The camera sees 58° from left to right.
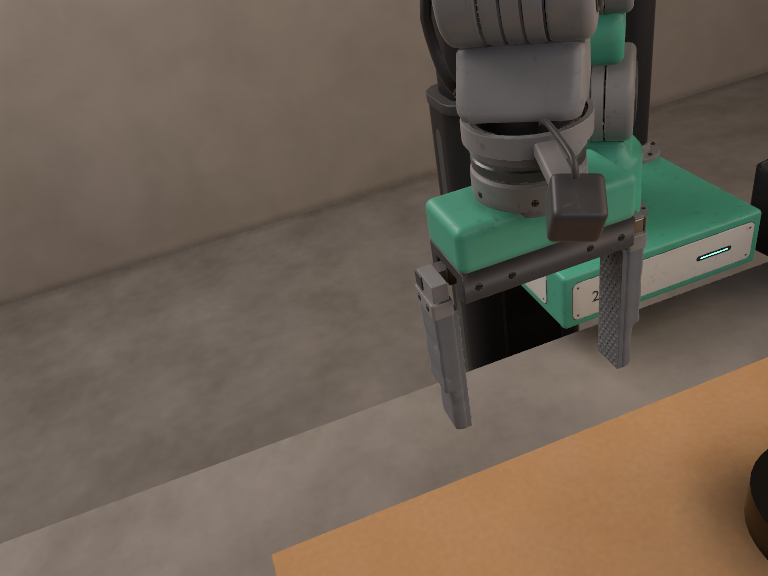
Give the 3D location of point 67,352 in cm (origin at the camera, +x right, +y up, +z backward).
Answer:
(-110.8, -22.6, -242.4)

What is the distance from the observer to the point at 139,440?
6.570ft

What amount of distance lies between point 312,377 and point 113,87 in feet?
4.30

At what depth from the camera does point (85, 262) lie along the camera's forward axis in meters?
2.79

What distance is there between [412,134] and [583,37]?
8.919ft

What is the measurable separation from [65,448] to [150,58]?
137.9 cm

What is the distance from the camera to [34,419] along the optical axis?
7.069ft

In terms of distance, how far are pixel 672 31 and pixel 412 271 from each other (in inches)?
69.70

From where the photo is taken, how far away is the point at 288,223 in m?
2.95

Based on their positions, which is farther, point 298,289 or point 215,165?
point 215,165

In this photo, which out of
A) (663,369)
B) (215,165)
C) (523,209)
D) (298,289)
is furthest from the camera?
(215,165)

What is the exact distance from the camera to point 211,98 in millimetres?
2631

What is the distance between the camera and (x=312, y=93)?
275.0 cm

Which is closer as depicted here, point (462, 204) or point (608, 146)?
point (462, 204)

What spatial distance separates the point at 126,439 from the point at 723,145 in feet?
8.41

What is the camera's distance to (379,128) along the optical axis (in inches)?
114.92

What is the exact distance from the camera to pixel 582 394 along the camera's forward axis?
83.8 centimetres

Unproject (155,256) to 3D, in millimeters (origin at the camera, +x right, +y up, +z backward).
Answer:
(-948, 131, -2874)

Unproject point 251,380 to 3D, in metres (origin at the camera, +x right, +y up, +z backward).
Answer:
(-0.410, -0.286, -2.142)

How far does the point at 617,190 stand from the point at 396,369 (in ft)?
5.65

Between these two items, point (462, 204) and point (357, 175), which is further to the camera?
point (357, 175)

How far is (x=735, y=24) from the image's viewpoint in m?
3.25

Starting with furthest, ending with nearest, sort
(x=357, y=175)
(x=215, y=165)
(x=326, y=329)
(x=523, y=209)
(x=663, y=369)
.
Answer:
(x=357, y=175) > (x=215, y=165) > (x=326, y=329) > (x=663, y=369) > (x=523, y=209)
